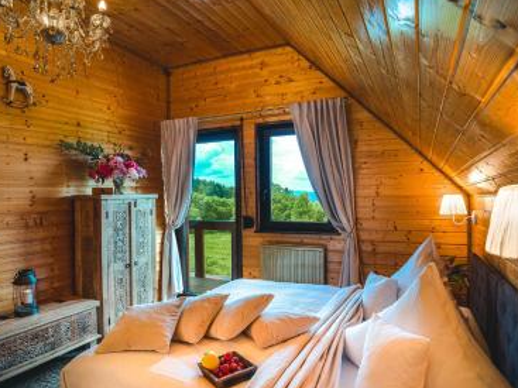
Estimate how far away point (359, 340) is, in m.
1.69
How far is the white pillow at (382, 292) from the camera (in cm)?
214.5
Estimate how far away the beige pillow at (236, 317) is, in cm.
198.2
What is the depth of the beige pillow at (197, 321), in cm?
199.2
